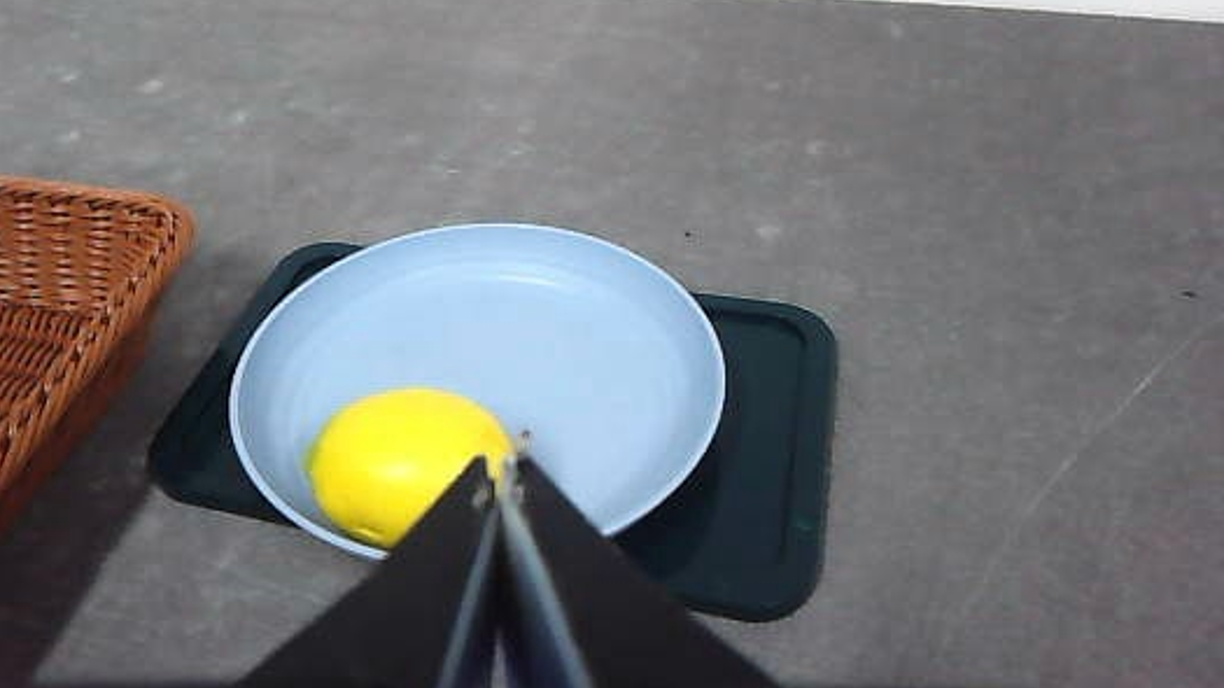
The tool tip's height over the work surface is 22.6 cm.
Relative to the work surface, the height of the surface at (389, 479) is 5.2 cm.
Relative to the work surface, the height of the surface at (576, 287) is 1.8 cm.
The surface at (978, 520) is 0.0 cm above the work surface.
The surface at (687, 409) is 2.1 cm above the work surface.
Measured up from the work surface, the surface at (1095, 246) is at 0.0 cm.
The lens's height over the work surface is 32.7 cm.
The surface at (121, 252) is 4.3 cm above the work surface.
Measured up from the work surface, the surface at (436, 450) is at 5.7 cm.
